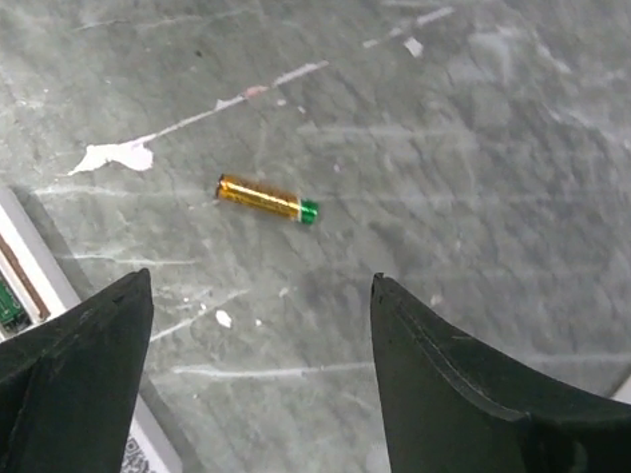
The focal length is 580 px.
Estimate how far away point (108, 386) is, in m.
0.11
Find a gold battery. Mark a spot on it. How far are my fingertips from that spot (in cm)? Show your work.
Where the fingertips would meet: pixel (258, 289), depth ~ 14.9 cm
Gold battery: pixel (239, 191), depth ~ 24.0 cm
Ahead = object depth - fingertip depth = 24.0 - 14.9 = 9.1 cm
Right of the fingertips ~ -1.1 cm
Down from the fingertips ~ -2.9 cm
Distance = sqrt(ahead**2 + right**2 + down**2) = sqrt(9.1**2 + (-1.1)**2 + (-2.9)**2) = 9.6 cm
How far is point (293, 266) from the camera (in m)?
0.25
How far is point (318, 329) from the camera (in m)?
0.26
